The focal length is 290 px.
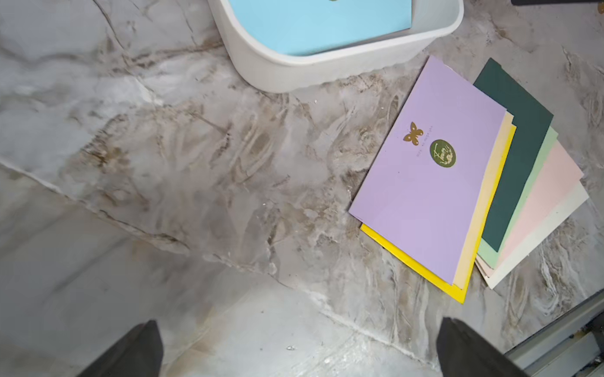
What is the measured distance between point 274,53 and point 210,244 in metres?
0.139

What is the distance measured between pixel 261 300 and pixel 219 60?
19.4 cm

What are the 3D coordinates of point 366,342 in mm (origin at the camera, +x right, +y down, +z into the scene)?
(52, 117, 245)

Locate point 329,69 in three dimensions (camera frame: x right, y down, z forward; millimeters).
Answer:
(23, -94, 240)

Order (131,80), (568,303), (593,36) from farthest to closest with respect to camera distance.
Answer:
(593,36) → (568,303) → (131,80)

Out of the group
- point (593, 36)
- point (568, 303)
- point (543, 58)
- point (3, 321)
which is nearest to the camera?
point (3, 321)

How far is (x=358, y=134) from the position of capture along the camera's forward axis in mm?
286

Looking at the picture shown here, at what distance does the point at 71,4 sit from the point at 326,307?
0.306 m

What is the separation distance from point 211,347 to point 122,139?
0.156m

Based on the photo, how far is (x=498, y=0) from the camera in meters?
0.413

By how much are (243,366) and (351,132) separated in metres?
0.204

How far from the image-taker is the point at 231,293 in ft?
0.720

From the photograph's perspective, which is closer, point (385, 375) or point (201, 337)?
point (201, 337)

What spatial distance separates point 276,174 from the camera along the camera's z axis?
0.249 m

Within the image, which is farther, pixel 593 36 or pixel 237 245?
pixel 593 36

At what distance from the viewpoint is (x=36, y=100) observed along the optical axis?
0.203m

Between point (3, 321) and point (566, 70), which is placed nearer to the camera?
point (3, 321)

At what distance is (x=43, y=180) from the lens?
0.195 metres

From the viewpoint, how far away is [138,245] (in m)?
0.206

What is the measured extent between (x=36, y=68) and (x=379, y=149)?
28.8 cm

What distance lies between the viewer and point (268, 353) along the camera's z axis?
21.9 centimetres

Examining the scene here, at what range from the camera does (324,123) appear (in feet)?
0.904

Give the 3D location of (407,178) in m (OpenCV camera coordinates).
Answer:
(0.105, -0.010, 0.290)
